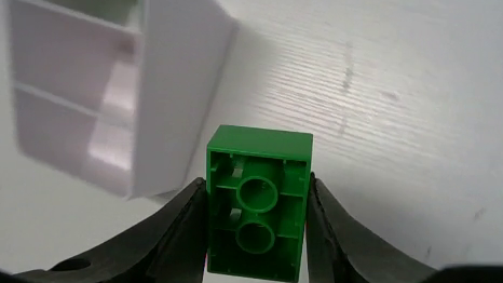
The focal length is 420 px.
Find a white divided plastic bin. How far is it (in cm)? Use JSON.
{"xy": [119, 39], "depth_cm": 33.8}
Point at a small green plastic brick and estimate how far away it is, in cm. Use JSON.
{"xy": [258, 166], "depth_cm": 12.8}
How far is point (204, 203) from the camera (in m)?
0.129
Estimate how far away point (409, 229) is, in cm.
28.7
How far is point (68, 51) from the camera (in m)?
0.292
